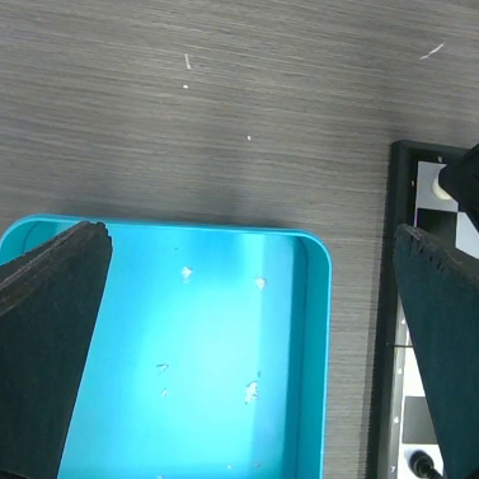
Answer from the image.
Prompt: Which side of the fingers is the blue bin at pixel (205, 383) on, and how far over? No need to be exact.
Response: The side-to-side move that centers the gripper on the blue bin at pixel (205, 383) is 3 centimetres to the left.

Prompt: Does the TCP fall short of the blue bin at pixel (205, 383) after 1 centimetre along its heading?
Response: yes

